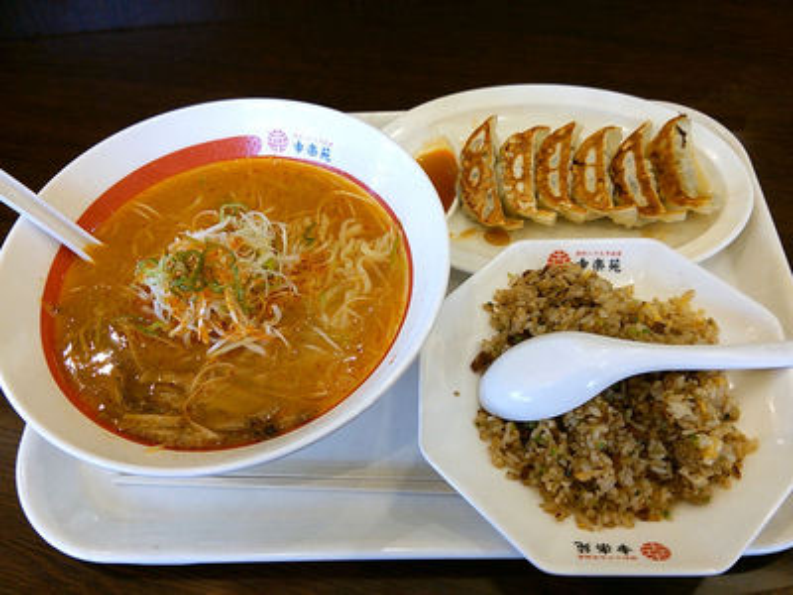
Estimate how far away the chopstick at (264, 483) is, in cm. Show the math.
Opposite edges: (114, 477), (451, 487)
Actual span ~ 16.7 cm
Apparent span = sqrt((451 - 114)**2 + (487 - 477)**2) = 337 px
Focal length ~ 690 px
Distance from the camera = focal length * actual span / apparent span = 690 * 16.7 / 337 = 34.2 cm
